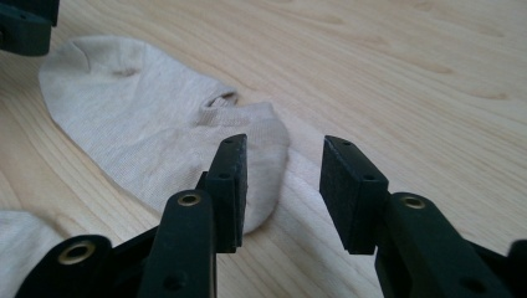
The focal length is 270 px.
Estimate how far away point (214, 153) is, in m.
0.139
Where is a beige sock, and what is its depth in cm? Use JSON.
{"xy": [148, 114], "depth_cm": 16.7}
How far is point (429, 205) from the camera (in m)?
0.068
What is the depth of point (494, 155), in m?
0.142
